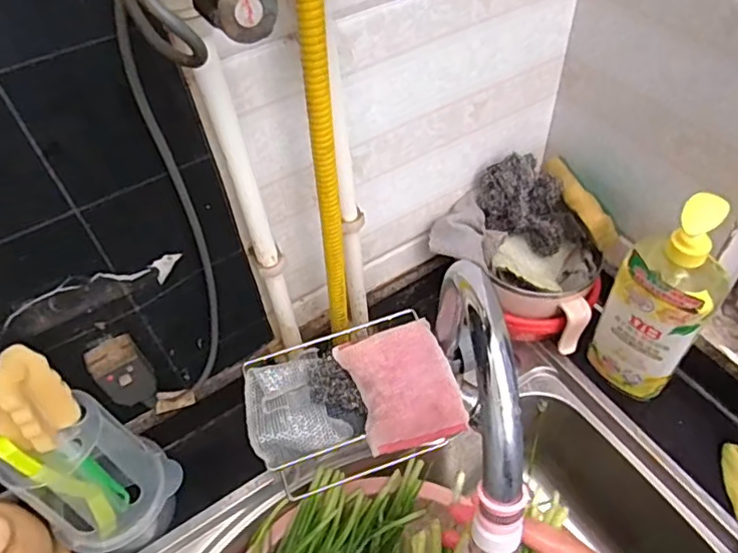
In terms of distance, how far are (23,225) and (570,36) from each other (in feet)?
1.817

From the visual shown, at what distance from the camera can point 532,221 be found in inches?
26.49

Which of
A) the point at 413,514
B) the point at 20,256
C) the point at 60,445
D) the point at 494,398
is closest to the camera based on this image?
the point at 494,398

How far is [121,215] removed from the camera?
18.59 inches

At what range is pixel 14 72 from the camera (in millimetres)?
362

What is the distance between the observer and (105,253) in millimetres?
481

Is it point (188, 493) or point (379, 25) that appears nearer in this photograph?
point (379, 25)

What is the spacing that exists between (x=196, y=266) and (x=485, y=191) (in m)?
0.344

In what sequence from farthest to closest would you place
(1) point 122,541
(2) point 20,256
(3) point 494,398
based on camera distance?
1. (1) point 122,541
2. (2) point 20,256
3. (3) point 494,398

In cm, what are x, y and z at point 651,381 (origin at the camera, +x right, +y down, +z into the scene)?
(31.4, 11.6, 63.2)

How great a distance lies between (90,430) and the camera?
0.505m

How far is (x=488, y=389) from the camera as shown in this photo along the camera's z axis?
0.332 m

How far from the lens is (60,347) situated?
50.1 cm

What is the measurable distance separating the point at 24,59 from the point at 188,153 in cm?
12.5

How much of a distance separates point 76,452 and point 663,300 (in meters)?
0.547

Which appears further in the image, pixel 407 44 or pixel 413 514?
pixel 413 514

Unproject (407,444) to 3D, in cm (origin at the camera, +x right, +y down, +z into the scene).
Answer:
(3.3, 14.1, 48.6)

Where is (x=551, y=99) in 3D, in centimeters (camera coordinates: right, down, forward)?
(21.9, -21.1, 68.3)

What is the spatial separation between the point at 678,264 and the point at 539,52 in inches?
10.46

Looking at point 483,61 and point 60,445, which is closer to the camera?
point 60,445

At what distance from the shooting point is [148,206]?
482mm

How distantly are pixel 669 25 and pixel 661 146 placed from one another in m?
0.122

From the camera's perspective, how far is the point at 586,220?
64.3 cm
